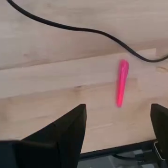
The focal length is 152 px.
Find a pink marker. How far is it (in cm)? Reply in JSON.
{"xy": [122, 81], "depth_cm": 26.2}
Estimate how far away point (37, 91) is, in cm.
25.4
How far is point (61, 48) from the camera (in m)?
0.233
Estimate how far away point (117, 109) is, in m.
0.291
